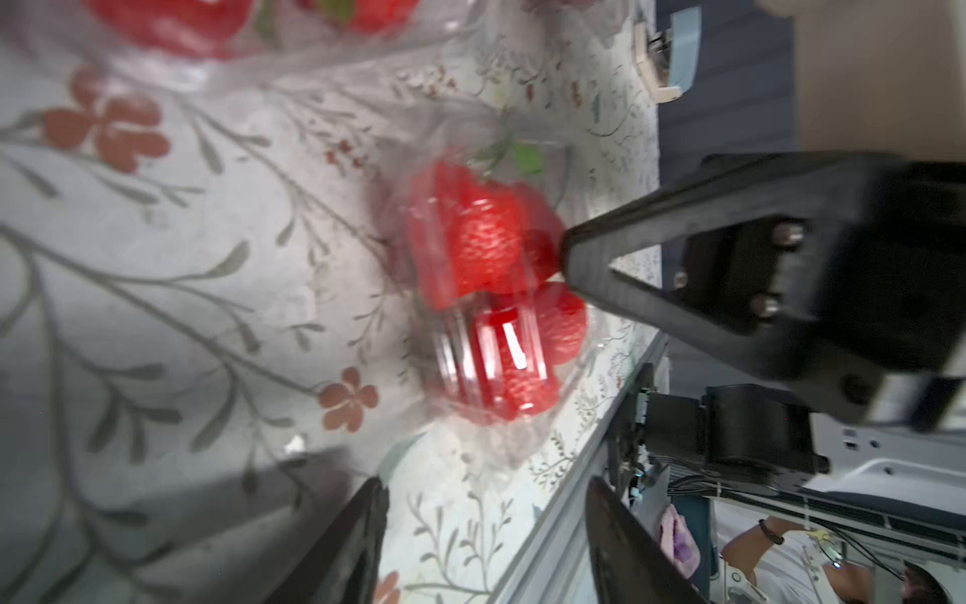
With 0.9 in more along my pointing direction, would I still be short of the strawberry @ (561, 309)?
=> Yes
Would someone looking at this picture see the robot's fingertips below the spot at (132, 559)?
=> No
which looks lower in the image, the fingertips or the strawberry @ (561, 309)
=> The fingertips
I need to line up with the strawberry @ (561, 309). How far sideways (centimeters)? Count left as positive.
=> -2.8
